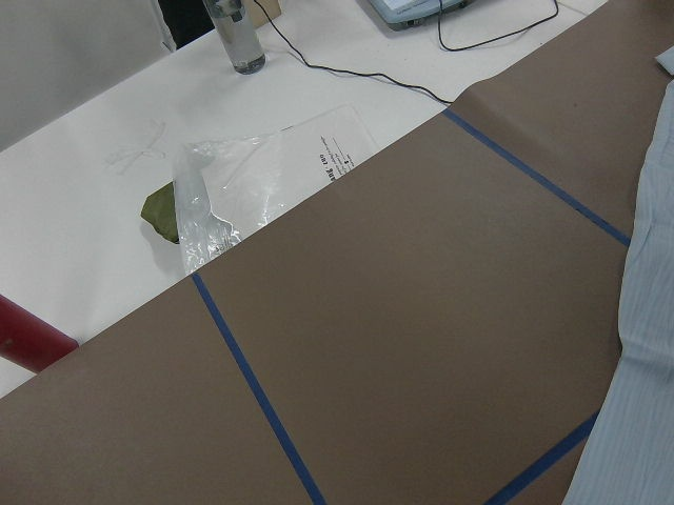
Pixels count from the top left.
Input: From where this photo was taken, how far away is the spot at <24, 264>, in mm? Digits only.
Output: 841
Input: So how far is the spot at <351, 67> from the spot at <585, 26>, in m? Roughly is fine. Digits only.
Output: 0.41
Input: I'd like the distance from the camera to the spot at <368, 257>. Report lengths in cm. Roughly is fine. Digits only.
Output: 57
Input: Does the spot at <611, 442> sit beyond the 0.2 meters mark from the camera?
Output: Yep
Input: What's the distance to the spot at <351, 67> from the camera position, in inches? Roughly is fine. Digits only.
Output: 37
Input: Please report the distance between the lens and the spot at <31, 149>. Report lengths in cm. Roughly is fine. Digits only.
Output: 103
